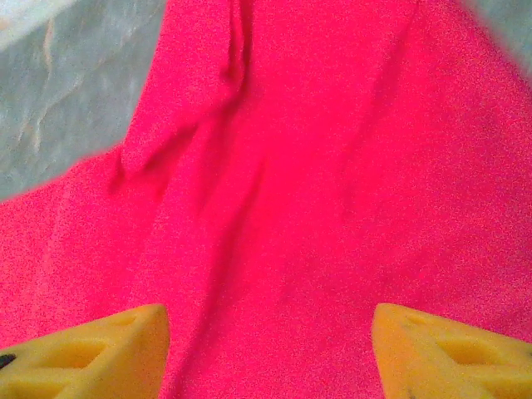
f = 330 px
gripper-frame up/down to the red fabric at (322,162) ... 0.4 inches up
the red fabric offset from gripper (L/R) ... 1.1 inches right
